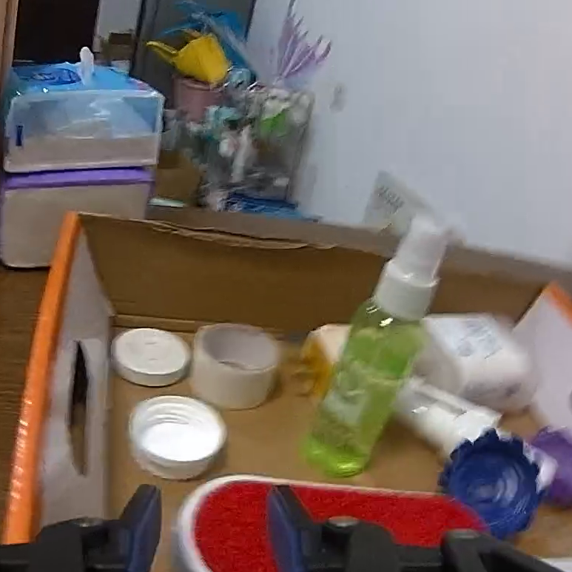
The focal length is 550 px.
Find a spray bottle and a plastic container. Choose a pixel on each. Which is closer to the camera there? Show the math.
Spray bottle: at (385, 340), depth ≈ 21.6 cm
Plastic container: at (72, 117), depth ≈ 31.7 cm
Compare the depths: 21.6 < 31.7
Closer: spray bottle
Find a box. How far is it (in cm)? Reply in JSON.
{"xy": [31, 203], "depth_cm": 33.0}
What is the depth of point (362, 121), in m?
1.52
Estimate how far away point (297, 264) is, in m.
0.31
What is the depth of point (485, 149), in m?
1.03
